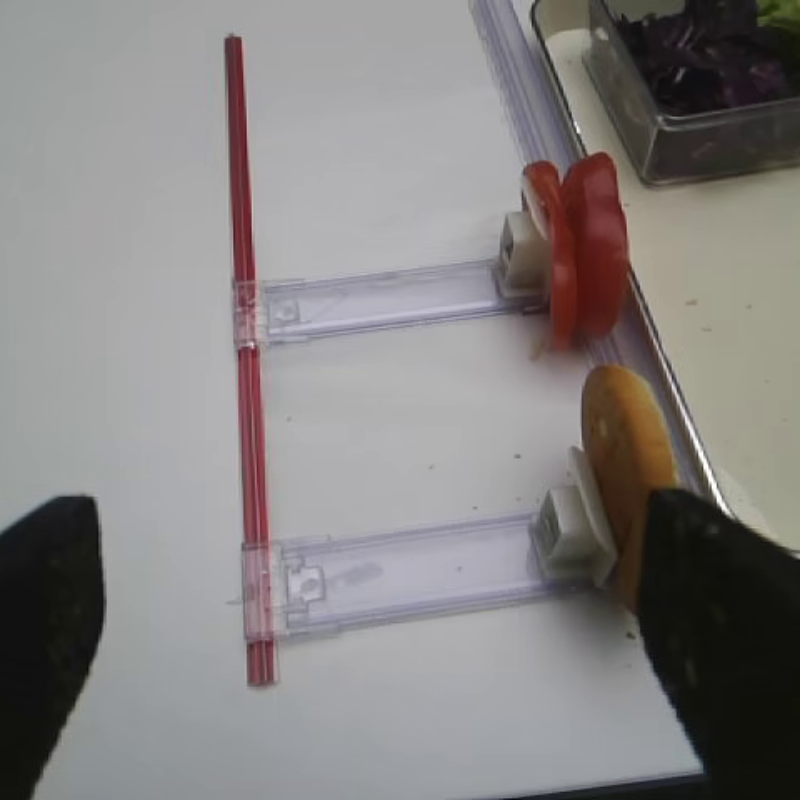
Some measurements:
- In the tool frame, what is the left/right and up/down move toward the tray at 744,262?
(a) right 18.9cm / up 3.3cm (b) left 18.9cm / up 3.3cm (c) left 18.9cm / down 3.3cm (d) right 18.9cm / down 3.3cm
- (d) right 18.9cm / down 3.3cm
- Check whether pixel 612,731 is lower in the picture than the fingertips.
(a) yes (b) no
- (a) yes
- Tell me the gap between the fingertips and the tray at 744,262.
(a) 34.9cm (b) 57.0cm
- (a) 34.9cm
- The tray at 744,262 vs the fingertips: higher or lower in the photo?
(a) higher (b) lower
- (a) higher
